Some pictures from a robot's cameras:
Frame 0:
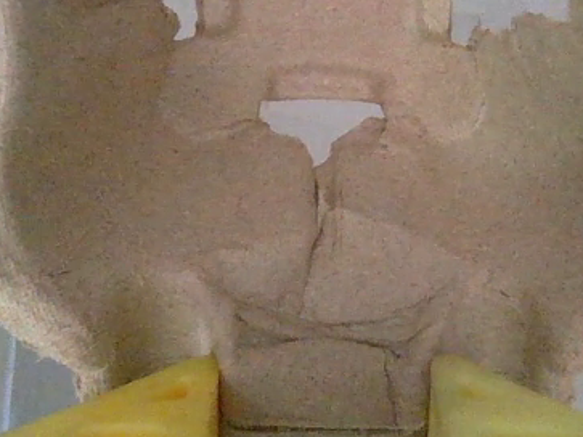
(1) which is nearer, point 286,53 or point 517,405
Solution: point 517,405
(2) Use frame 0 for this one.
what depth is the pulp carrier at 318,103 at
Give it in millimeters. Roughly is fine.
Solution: approximately 108 millimetres
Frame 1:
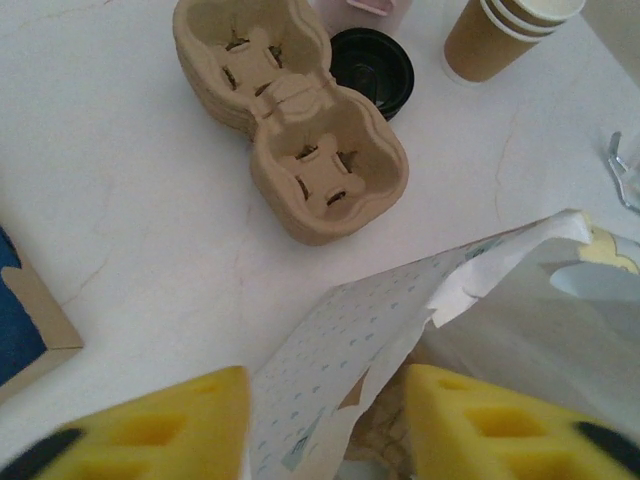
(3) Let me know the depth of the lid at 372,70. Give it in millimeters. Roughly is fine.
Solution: approximately 378 millimetres
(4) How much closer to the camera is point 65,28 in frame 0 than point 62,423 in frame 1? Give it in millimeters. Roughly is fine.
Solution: 201 millimetres
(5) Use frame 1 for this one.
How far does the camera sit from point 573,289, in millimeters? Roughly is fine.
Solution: approximately 138 millimetres
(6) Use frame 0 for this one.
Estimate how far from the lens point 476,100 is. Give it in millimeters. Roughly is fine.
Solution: approximately 103 millimetres
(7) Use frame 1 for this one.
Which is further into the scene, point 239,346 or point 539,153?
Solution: point 539,153
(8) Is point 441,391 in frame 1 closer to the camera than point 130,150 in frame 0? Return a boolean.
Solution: true
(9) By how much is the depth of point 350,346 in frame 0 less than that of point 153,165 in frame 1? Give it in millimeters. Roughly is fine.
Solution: 247 millimetres
